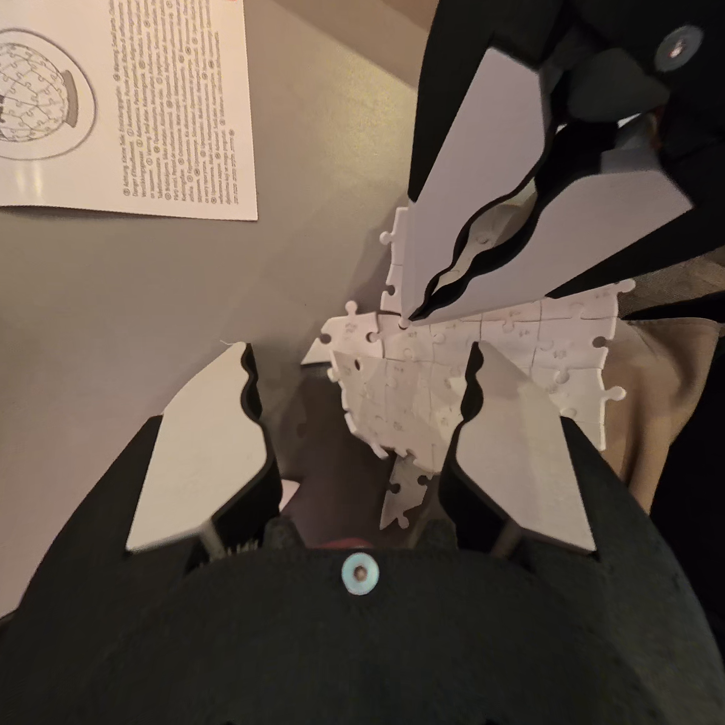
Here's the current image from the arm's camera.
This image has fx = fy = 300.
The spot at pixel column 630, row 455 lies at roughly 21.5 cm from the camera.
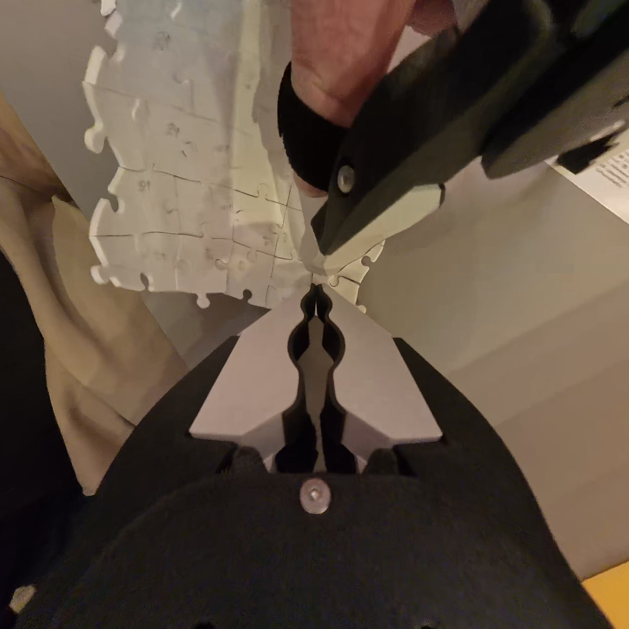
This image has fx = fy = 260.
The spot at pixel column 598, row 555 lies at roughly 13.9 cm from the camera.
